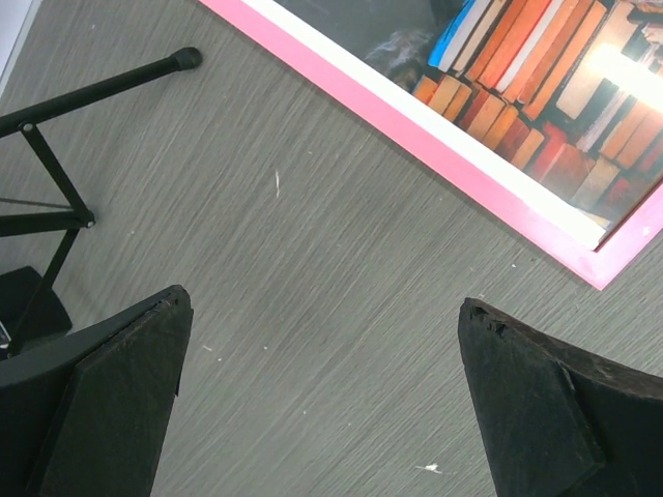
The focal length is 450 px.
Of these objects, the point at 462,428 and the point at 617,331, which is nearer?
the point at 617,331

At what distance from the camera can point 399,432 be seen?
407 millimetres

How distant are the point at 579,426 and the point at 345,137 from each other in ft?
1.096

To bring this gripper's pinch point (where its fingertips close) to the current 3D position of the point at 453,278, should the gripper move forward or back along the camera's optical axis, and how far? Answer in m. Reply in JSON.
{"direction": "forward", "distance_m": 0.223}

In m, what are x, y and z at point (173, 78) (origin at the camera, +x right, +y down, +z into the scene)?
(-0.152, -0.164, 0.429)

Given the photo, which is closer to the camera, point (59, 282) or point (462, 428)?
point (462, 428)

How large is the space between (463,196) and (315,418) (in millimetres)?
252

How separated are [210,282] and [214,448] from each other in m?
0.184

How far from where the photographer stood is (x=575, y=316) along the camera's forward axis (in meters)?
0.346

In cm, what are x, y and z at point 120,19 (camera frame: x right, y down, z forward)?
(-20.8, -22.6, 43.9)

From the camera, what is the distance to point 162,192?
1.484 feet

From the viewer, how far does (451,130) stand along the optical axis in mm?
352

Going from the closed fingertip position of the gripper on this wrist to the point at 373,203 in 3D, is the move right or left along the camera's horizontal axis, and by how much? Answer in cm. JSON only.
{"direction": "right", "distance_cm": 3.8}

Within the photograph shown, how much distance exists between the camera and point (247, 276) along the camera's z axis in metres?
0.435

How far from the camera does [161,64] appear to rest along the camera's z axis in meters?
0.388

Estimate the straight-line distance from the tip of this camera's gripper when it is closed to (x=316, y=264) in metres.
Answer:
0.261

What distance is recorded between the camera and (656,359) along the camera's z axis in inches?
13.06

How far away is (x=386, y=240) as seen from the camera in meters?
0.385

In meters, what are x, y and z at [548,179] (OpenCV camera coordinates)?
(0.163, -0.052, 0.334)

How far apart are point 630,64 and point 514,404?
0.308 m

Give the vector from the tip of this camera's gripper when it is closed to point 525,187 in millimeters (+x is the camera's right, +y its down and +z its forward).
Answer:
(151, -65, 191)

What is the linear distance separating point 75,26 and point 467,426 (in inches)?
21.45

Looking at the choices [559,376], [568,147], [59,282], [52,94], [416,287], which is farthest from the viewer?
[59,282]

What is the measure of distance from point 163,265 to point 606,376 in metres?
0.446

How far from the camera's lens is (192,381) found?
1.557 ft

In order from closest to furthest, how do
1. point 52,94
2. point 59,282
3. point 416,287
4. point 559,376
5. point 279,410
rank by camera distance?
point 559,376
point 416,287
point 279,410
point 52,94
point 59,282

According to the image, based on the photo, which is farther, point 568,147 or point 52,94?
point 52,94
